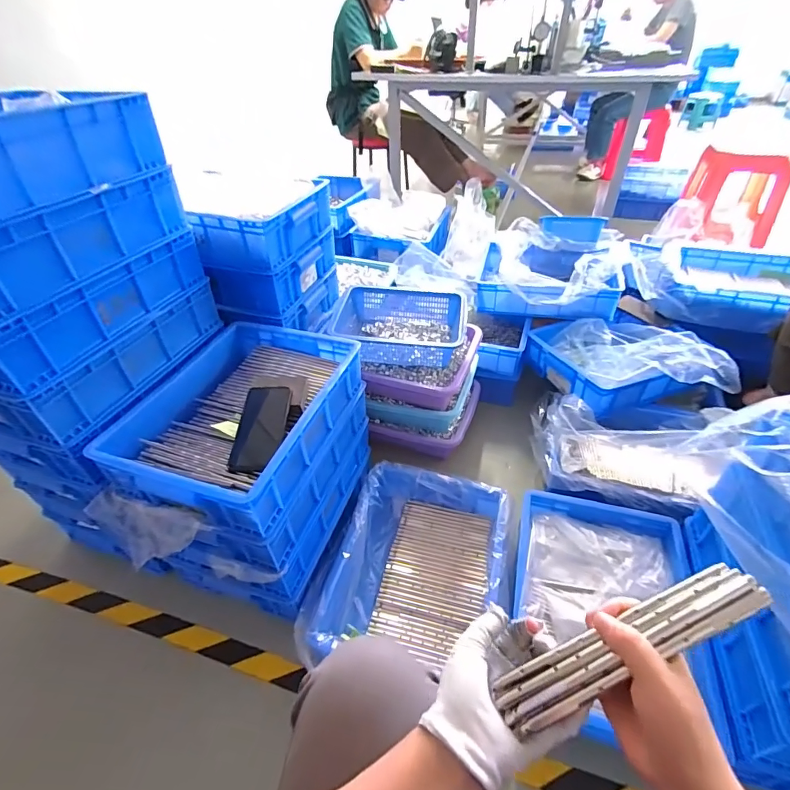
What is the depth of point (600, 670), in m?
0.305
